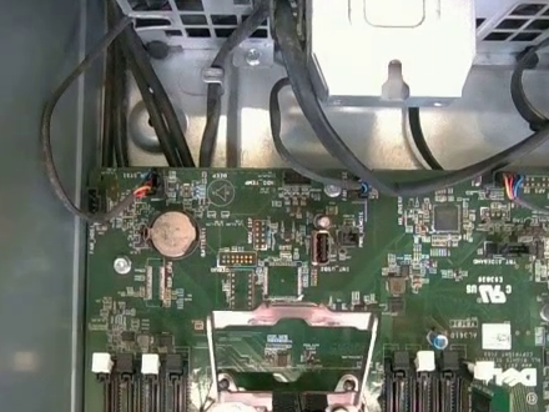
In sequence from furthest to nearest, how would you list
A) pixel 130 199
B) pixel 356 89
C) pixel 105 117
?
pixel 105 117
pixel 130 199
pixel 356 89

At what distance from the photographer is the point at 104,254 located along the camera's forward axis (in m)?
0.221

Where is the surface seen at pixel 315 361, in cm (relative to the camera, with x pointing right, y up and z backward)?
(1.8, -6.9, -21.8)

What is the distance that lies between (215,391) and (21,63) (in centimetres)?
14.7

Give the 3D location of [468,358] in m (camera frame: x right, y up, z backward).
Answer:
(0.087, -0.068, -0.219)

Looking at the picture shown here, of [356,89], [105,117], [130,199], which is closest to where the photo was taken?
[356,89]

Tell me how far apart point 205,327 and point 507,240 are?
141 mm

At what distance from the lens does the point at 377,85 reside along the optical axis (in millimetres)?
145

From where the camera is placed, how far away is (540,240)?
22.4 cm

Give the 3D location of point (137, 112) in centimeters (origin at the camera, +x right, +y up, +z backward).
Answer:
(-6.6, 4.5, -24.1)

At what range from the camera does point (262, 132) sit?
240mm

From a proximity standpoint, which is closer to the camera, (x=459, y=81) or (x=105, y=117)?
(x=459, y=81)

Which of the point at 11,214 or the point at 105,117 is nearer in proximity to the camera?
the point at 11,214

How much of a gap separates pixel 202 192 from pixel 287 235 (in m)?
0.043

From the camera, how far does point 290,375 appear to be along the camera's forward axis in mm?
217

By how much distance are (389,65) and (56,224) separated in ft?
0.458

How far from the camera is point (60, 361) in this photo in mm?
199

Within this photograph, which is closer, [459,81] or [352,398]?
[459,81]

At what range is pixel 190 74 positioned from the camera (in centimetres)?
24.6

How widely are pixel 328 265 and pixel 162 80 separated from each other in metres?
0.121

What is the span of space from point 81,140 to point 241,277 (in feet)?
0.306

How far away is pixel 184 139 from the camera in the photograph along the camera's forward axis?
23.6 centimetres

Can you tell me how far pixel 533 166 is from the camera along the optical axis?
0.236 m
